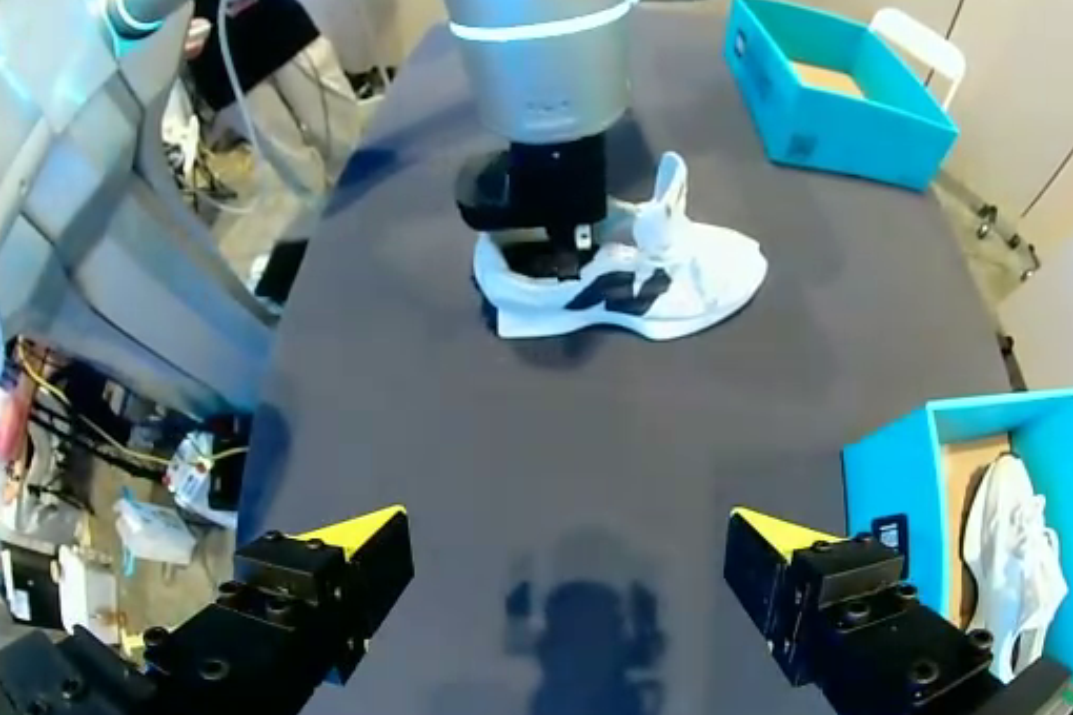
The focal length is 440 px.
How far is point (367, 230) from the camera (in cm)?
52.5
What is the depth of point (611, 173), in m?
0.540
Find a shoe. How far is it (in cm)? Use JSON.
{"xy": [663, 278], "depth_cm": 39.5}
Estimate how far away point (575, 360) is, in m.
0.435
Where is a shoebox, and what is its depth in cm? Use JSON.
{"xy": [832, 99], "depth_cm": 42.6}
